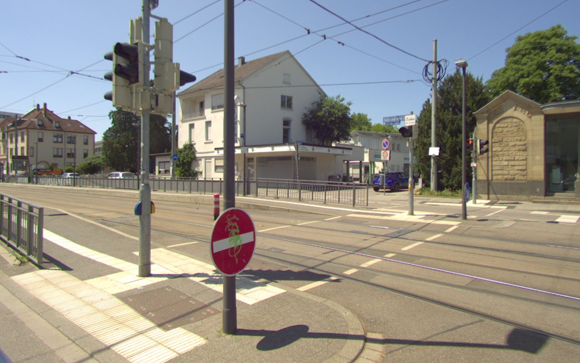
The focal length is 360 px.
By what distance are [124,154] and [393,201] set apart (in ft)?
156

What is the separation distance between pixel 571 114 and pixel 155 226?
60.9ft

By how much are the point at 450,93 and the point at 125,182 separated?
23.2 meters

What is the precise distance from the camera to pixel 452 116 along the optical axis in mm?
21043

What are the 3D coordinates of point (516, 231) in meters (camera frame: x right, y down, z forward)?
(5.68, 1.20, 9.36)

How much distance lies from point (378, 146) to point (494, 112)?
31.0 metres

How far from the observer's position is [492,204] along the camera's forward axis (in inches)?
696

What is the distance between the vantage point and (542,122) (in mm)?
17543

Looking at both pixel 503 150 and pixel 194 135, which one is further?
pixel 194 135

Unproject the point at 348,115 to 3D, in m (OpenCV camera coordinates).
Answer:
(6.42, -7.13, 40.23)

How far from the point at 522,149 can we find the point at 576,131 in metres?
5.33

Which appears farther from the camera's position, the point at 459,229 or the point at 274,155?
the point at 274,155

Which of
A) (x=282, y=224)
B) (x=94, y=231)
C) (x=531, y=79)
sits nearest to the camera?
(x=94, y=231)

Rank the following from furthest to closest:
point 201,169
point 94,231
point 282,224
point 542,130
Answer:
1. point 201,169
2. point 542,130
3. point 282,224
4. point 94,231

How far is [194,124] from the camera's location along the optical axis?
3982cm

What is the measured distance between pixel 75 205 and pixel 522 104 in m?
22.2

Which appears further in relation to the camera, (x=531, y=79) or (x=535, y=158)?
(x=531, y=79)

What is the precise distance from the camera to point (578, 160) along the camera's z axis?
17207 mm

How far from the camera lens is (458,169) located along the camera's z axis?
67.4 feet

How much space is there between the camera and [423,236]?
873 cm

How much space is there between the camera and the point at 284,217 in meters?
12.6

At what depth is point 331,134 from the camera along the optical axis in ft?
124

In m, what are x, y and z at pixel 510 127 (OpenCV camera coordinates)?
(10.98, -2.65, 18.47)
